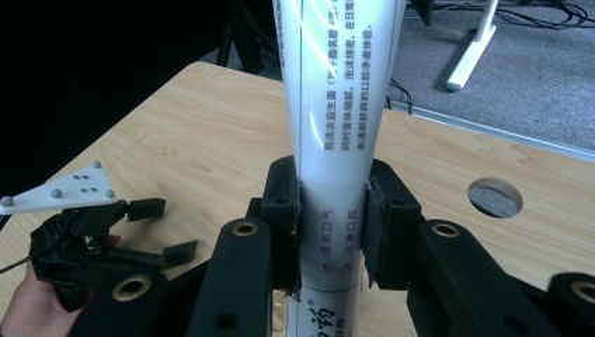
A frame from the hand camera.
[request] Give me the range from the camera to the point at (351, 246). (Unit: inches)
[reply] 3.6 inches
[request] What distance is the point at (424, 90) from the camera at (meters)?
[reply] 1.297 meters
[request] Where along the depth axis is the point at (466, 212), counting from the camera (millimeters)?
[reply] 310 millimeters
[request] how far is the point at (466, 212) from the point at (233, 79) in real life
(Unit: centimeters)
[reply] 41.7 centimeters
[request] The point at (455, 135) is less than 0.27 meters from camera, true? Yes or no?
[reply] No
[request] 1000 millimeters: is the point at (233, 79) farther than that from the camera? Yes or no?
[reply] No
